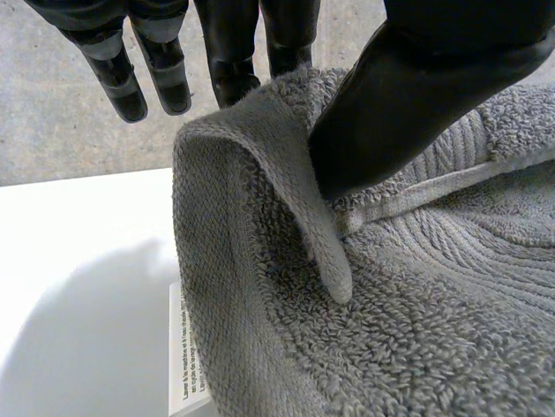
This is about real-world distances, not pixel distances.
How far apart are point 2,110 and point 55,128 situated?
5.8 cm

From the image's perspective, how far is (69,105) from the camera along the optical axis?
0.45 meters

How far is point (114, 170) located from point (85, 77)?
123mm

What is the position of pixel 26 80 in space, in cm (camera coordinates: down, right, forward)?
(-15.7, -30.9, 42.4)

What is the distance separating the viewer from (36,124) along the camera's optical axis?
44.0cm

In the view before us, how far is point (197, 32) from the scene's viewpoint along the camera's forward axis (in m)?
0.47

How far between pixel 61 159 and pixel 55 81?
0.322 ft

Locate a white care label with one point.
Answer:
[191,358]

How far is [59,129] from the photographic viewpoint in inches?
17.72

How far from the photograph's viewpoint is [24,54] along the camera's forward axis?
1.368 feet

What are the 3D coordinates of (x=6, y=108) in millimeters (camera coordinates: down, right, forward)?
(-124, -334, 425)

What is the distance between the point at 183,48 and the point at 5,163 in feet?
0.90

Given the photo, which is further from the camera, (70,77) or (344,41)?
(344,41)

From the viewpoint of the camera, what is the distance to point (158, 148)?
1.630 feet

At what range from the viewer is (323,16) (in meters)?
0.53

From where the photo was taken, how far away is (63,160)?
461mm
